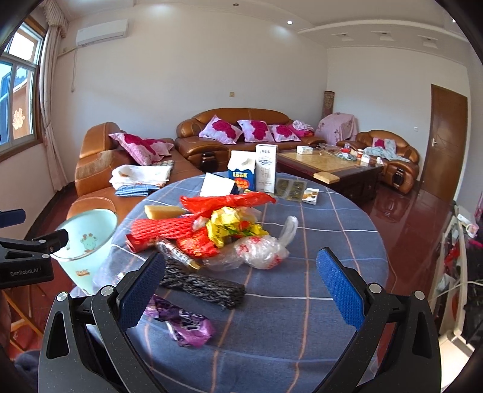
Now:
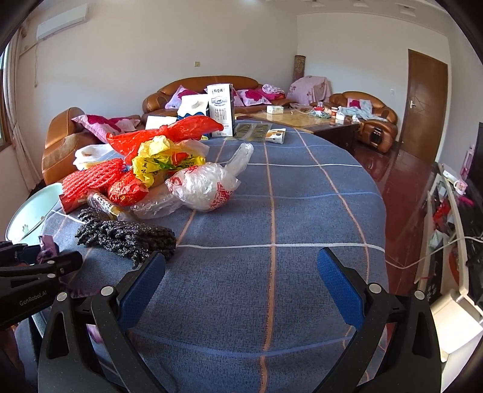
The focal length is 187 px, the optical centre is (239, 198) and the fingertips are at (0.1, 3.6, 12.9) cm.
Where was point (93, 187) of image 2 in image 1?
[165, 237]
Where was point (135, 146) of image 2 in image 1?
[205, 209]
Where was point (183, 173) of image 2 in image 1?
[249, 243]
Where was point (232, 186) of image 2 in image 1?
[284, 255]
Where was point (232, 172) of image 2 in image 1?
[284, 244]
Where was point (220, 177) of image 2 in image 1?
[277, 249]
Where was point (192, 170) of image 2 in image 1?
[256, 241]
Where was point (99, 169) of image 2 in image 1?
[174, 224]
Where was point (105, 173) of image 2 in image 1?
[179, 229]
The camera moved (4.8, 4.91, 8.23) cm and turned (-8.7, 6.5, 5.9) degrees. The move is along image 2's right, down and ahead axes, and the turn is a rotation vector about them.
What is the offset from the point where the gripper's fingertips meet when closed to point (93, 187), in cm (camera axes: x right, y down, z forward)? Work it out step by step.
In image 1: (165, 237)
Lens distortion: too large to triangulate
Depth ~ 19.3 cm
Right of the camera ~ -19.4 cm
Down from the camera ~ -1.5 cm
From the fingertips = (right, down, depth) - fingertips = (-19.4, -1.5, 19.3) - (0.1, 3.6, 12.9) = (-19.5, -5.1, 6.4) cm
Between the fingers? no
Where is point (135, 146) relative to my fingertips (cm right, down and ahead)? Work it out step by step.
In image 1: (205, 209)
Lens distortion: too large to triangulate
Depth ~ 21.7 cm
Right of the camera ~ -14.0 cm
Down from the camera ~ -7.0 cm
From the fingertips = (right, down, depth) - fingertips = (-14.0, -7.0, 21.7) - (0.1, 3.6, 12.9) = (-14.1, -10.6, 8.8) cm
Between the fingers? no
